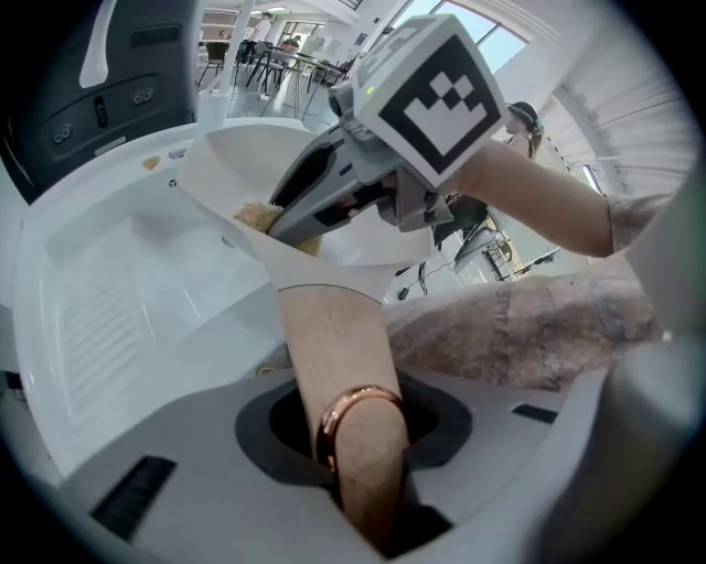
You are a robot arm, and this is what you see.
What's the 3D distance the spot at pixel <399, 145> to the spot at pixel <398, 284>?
60.2 in
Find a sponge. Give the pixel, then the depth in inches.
<261, 215>, 5.1 in
